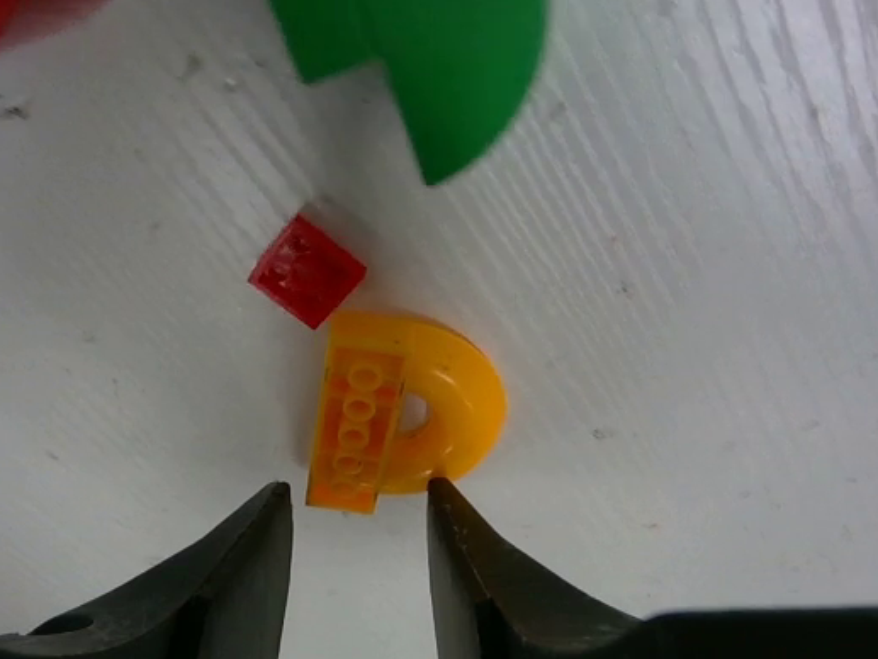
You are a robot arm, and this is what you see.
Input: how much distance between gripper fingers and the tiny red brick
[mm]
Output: 50 mm
